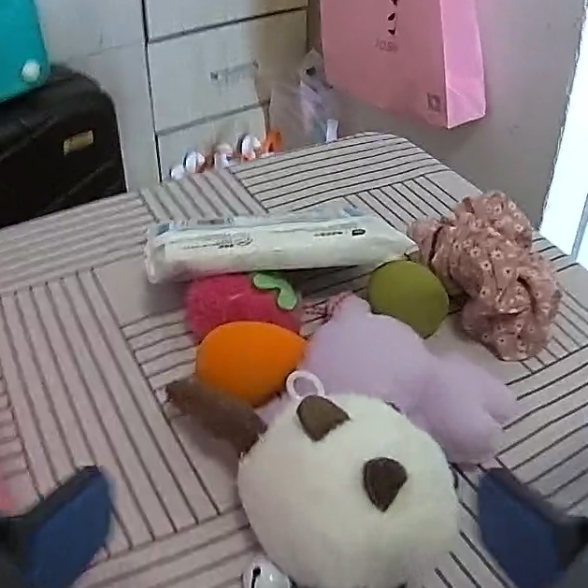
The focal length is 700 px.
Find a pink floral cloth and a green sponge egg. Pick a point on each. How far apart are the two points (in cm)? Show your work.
Pink floral cloth: pixel (482, 255), depth ≈ 33.5 cm
Green sponge egg: pixel (405, 290), depth ≈ 34.6 cm
Gap in the image plane ≈ 4.1 cm
Depth gap = 34.6 - 33.5 = 1.1 cm
Total distance = √(gap in the image plane² + depth gap²) = √(4.1² + 1.1²) = 4.2 cm
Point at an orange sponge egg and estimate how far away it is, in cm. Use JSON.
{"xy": [244, 361], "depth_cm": 30.6}
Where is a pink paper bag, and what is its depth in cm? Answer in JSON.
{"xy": [400, 32], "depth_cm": 93.6}
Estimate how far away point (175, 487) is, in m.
0.292
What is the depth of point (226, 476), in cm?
29.6
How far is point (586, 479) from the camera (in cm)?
29.6
